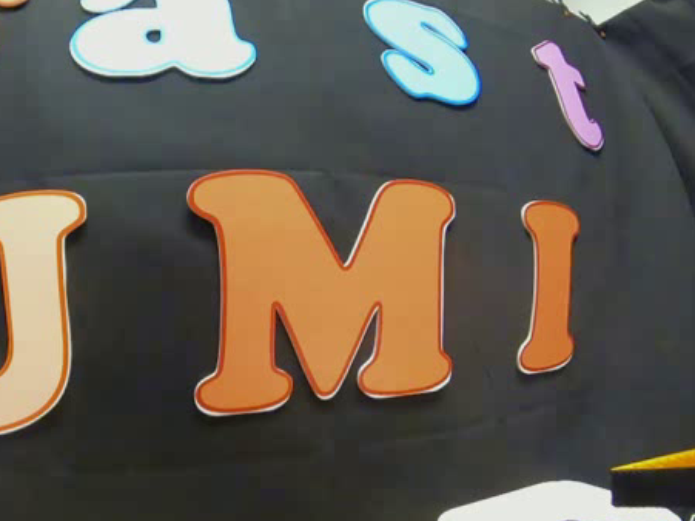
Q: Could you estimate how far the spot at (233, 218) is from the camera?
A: ~0.54 m
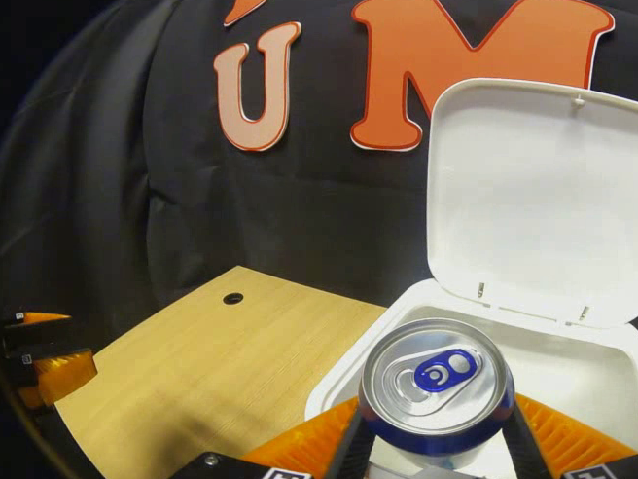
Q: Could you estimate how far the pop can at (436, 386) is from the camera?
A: ~0.09 m
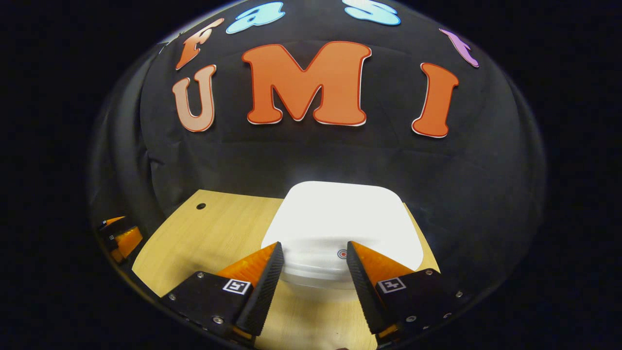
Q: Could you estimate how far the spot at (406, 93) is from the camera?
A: ~0.30 m
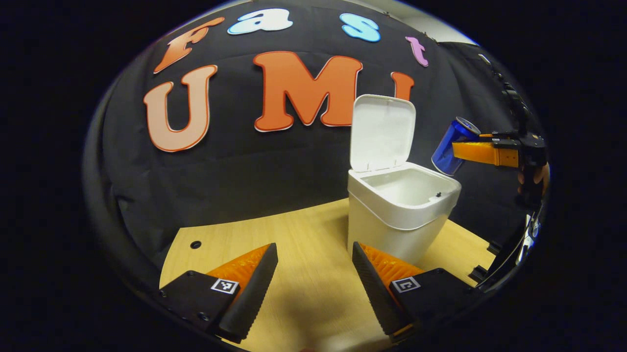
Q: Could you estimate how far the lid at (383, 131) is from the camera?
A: ~0.33 m
